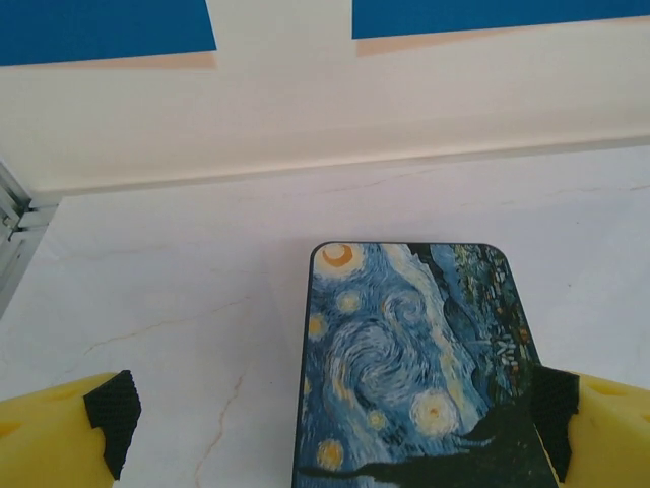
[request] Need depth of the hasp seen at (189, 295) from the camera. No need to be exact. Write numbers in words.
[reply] Can't see any hasp.
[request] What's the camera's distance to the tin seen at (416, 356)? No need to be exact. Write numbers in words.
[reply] Nine inches.
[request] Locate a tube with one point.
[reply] Not in view.
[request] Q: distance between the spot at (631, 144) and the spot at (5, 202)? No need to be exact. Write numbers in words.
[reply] Twenty-eight inches.
